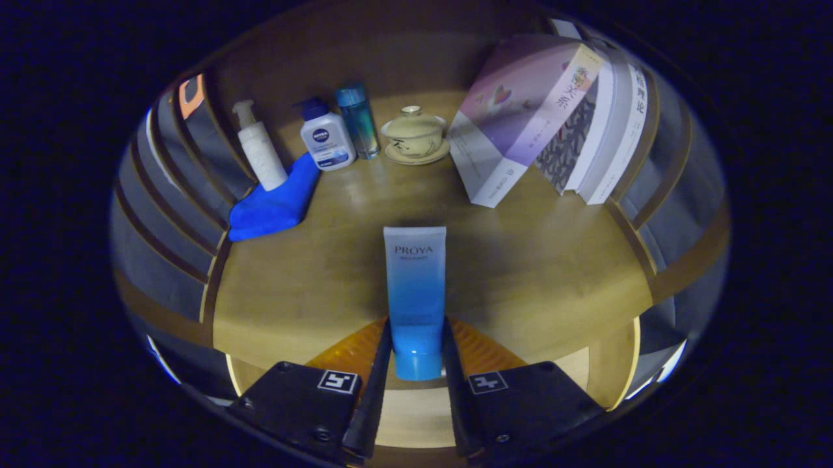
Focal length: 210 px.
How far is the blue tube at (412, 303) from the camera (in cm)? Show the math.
True span ≈ 3.4 cm
Endpoints: (388, 303), (444, 303)
Apparent span = 444 - 388 = 56 px
Depth = focal length × true span / apparent span = 210 × 3.4 / 56 = 12.8 cm
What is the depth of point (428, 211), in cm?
21.2
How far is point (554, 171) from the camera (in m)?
0.207
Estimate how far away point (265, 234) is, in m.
0.219
